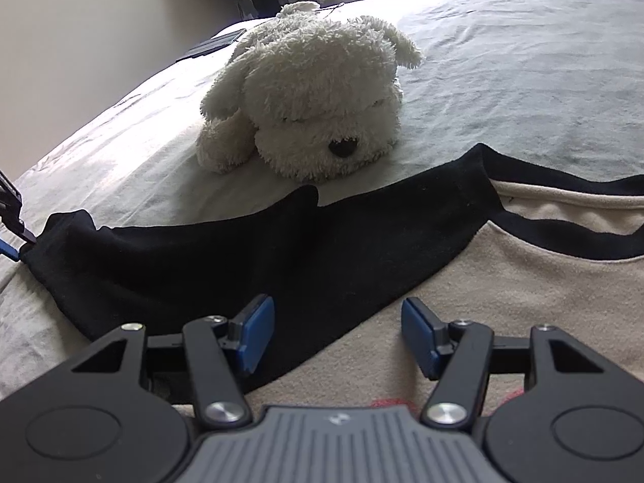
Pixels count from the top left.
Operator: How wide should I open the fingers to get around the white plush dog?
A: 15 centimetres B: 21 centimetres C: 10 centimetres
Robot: A
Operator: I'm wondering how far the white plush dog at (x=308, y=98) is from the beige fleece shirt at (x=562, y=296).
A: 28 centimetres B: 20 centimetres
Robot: B
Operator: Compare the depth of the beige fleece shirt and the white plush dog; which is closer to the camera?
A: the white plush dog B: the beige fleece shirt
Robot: B
